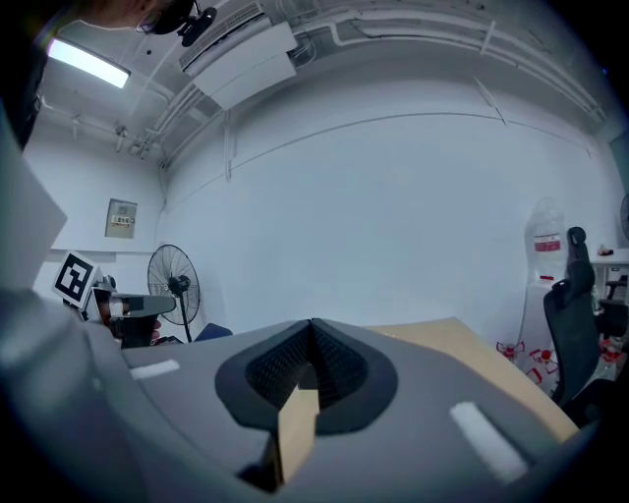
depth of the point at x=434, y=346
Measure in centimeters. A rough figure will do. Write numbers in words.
Forty-six centimetres.
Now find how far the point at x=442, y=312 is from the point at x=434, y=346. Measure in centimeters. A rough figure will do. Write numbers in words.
Thirty-two centimetres.
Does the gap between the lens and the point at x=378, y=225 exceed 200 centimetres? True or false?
False.
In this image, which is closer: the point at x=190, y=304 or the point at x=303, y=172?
The point at x=303, y=172.
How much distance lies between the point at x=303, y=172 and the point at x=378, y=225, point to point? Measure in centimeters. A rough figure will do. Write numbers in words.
Sixty-seven centimetres.
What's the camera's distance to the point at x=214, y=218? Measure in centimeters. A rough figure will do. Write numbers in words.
One hundred thirty-six centimetres.
